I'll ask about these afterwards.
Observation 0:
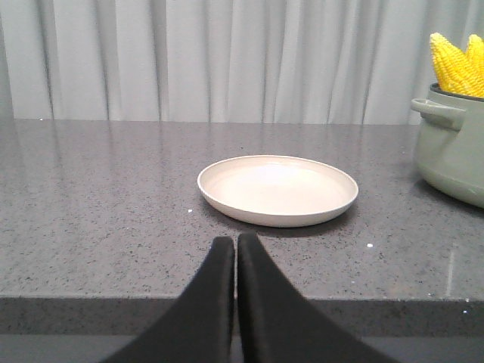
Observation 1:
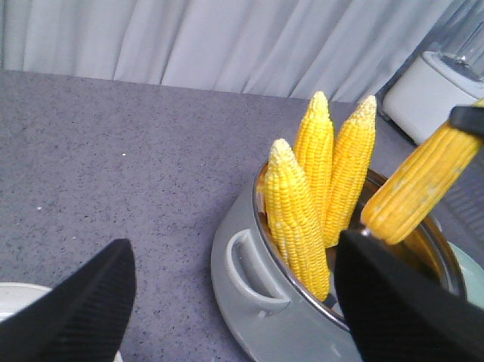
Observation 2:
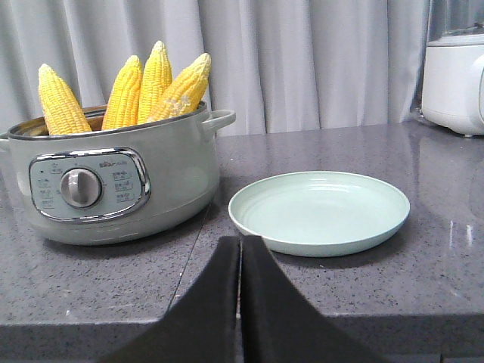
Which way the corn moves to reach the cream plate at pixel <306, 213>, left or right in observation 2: right.
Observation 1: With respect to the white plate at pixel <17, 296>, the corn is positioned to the right in the frame.
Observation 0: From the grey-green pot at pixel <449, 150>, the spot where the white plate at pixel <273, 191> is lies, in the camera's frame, 0.207m left, 0.051m down and 0.040m forward.
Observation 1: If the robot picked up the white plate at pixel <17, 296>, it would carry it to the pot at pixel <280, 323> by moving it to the right in the frame.
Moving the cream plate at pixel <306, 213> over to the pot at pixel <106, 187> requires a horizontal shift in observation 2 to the left.
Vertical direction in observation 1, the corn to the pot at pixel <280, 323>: down.
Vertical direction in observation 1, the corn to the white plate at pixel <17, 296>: down.
